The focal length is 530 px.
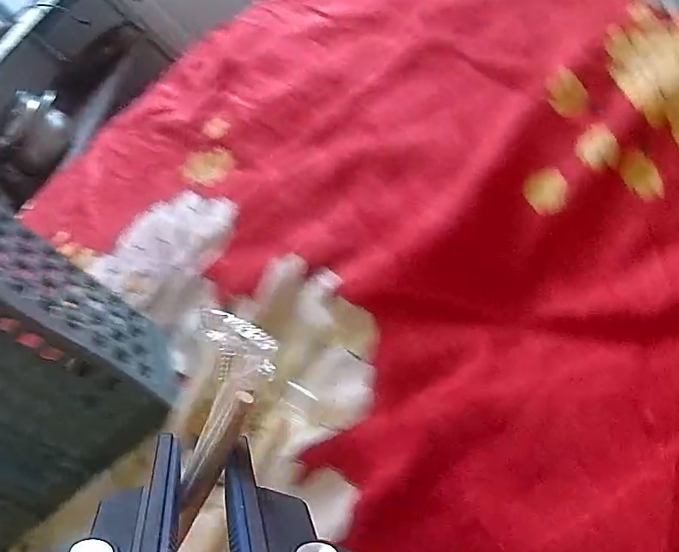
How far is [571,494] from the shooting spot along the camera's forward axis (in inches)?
5.11

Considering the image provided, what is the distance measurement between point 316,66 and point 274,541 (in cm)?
32.0

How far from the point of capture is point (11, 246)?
7.46 inches

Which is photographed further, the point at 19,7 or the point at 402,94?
the point at 19,7

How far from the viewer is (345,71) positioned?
31.8cm

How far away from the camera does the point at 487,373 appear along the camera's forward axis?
0.168 m

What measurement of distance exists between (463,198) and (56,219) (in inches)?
17.06

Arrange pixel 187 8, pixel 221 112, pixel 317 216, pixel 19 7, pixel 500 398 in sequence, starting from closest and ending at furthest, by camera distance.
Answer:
1. pixel 500 398
2. pixel 317 216
3. pixel 221 112
4. pixel 19 7
5. pixel 187 8

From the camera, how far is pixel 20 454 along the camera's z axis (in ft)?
0.686

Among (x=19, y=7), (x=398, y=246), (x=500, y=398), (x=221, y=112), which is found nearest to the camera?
(x=500, y=398)

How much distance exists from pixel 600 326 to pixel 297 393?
0.382ft

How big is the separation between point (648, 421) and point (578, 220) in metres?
0.077

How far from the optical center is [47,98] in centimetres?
119.9

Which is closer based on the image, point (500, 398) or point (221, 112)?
point (500, 398)

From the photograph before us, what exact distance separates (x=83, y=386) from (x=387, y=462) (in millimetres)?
133

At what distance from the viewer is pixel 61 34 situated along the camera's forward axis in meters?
1.712

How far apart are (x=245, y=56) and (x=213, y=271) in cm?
23.5

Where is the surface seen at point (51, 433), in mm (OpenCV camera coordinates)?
(-132, 74, 210)

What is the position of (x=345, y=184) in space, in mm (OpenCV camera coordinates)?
(4, -45, 256)

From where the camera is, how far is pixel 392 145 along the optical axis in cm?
25.2

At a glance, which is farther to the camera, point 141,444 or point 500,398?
point 141,444

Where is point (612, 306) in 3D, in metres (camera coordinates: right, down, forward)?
(0.091, 0.008, 0.156)

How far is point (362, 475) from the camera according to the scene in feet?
0.553
